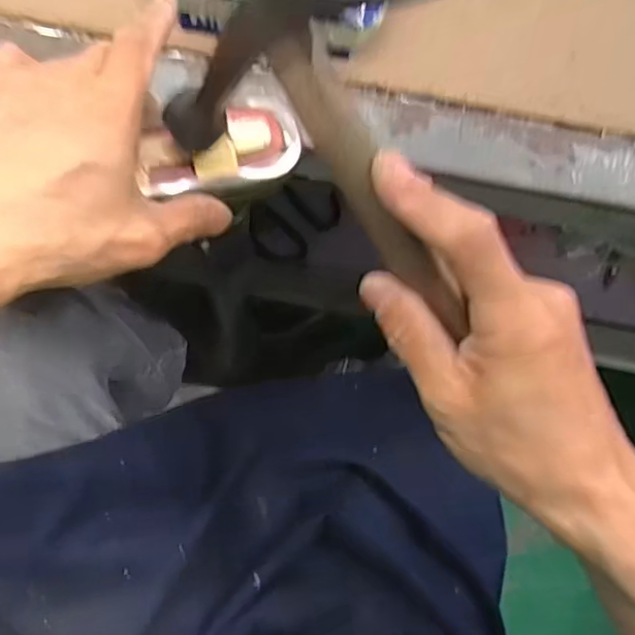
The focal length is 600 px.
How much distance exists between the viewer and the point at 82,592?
0.329 metres

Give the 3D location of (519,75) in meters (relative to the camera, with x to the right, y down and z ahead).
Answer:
(0.112, -0.137, 0.373)

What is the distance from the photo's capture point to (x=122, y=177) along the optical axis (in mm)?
238

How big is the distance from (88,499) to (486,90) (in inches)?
13.04

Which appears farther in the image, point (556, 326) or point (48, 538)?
point (48, 538)

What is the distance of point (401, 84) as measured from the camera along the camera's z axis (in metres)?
0.362

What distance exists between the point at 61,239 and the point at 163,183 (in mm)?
75

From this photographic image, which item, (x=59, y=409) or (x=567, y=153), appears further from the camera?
(x=567, y=153)

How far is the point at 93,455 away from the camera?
339 mm

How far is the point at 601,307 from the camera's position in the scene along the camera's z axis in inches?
31.77

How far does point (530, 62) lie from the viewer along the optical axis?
37.5 centimetres

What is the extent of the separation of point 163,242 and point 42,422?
13.7 centimetres

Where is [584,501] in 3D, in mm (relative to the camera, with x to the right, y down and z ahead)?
(96, 69, 232)

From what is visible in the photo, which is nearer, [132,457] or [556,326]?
[556,326]

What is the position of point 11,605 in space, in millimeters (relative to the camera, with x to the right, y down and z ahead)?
(-179, 168, 320)

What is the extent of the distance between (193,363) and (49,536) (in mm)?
617

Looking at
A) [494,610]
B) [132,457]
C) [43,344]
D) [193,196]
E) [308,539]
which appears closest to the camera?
[193,196]

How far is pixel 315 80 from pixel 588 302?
2.278 feet

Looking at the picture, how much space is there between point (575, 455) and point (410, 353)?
0.069 meters

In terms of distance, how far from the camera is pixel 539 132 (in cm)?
36.8

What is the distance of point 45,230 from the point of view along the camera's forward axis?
0.704 feet

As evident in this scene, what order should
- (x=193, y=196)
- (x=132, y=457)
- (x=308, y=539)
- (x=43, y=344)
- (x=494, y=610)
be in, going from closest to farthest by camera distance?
(x=193, y=196), (x=43, y=344), (x=132, y=457), (x=308, y=539), (x=494, y=610)

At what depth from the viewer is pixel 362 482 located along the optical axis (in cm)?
48.8
